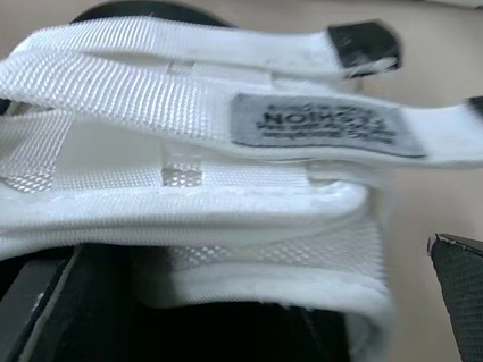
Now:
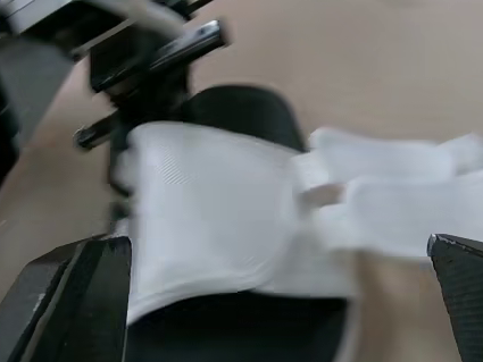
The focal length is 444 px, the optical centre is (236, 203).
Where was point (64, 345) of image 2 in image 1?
on the gripper
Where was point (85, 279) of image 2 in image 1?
on the gripper
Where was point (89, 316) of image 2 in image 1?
on the gripper
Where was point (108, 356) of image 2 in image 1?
on the gripper
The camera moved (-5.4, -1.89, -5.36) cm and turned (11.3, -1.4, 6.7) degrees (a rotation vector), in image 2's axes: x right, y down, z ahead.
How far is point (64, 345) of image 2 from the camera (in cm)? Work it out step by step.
In image 1: it moves with the camera, so can't triangulate
Depth ~ 6.1 cm
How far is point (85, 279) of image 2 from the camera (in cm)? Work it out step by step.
In image 1: it moves with the camera, so can't triangulate
Depth ~ 7.1 cm
